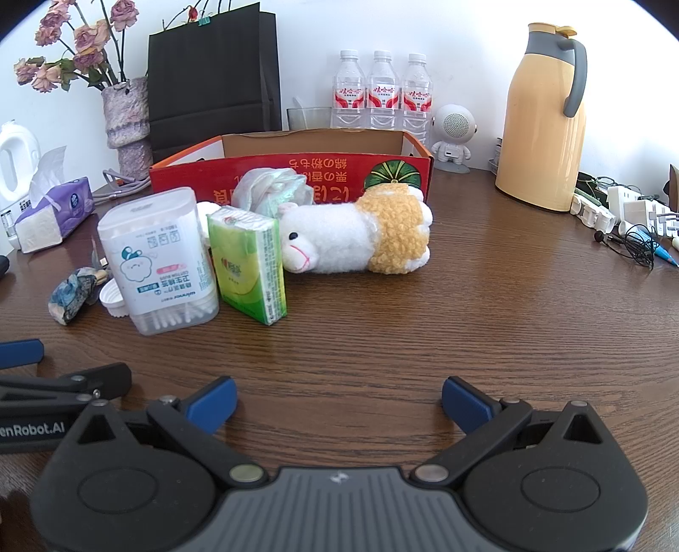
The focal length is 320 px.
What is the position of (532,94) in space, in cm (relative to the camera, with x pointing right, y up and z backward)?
(28.3, 31.2, -32.3)

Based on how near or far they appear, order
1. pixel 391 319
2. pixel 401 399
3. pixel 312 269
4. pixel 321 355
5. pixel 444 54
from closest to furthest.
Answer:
pixel 401 399
pixel 321 355
pixel 391 319
pixel 312 269
pixel 444 54

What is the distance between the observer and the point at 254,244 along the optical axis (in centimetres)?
16.3

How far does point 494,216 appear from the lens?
36.2 cm

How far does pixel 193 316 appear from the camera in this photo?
19.3cm

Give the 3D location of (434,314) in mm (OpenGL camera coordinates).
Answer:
(64, -6, -208)

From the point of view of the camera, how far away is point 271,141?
1.603 feet

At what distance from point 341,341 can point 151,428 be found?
0.128 metres

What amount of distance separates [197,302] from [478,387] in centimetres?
17.7

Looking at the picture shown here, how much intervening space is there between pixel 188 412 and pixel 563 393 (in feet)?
0.635

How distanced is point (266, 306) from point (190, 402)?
0.321 ft

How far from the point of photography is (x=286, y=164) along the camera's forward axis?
30.2 cm

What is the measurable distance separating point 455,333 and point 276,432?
0.409 ft

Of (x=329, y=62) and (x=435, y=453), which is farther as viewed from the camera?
(x=329, y=62)

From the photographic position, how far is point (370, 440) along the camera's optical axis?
5.41 inches

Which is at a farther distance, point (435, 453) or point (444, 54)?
point (444, 54)

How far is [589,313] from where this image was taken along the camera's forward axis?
0.683 ft

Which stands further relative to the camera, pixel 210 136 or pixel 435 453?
pixel 210 136

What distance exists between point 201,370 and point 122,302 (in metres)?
0.094

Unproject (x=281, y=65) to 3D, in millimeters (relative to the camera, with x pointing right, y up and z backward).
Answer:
(-121, 487, -494)

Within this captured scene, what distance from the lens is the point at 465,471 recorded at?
5.7 cm

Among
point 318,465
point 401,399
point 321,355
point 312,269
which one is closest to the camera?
point 318,465

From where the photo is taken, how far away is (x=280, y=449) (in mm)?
133
